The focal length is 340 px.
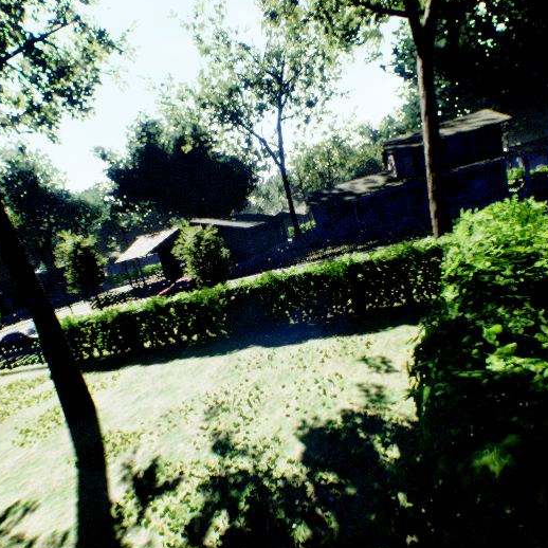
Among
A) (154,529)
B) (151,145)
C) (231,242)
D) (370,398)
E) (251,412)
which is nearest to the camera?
(154,529)

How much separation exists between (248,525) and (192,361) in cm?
825

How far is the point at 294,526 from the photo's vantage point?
4.63 m

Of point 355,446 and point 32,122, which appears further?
point 32,122

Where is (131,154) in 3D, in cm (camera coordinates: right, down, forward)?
(-2203, -1834, 5267)

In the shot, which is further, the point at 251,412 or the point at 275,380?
the point at 275,380

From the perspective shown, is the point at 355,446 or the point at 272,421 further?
the point at 272,421

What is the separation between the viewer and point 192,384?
10.5 meters

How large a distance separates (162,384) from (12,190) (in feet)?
271

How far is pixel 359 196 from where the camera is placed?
34.8 m

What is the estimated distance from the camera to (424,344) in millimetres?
2896

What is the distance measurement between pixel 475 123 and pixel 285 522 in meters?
41.5

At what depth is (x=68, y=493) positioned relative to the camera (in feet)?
22.1

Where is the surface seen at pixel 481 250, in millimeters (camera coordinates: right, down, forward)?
(3804, -427, 6236)

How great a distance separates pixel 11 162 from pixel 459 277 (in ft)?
317

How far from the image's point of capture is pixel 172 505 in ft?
18.6

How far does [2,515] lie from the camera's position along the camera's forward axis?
6.57 m

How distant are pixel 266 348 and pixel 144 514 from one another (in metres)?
6.75

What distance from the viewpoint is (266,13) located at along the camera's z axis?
1183 centimetres

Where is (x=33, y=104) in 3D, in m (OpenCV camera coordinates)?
(-8.11, -5.70, 11.48)

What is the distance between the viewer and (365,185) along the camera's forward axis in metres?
40.5

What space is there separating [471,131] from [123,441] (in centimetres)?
4049

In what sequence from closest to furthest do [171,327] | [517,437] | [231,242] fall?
[517,437] → [171,327] → [231,242]
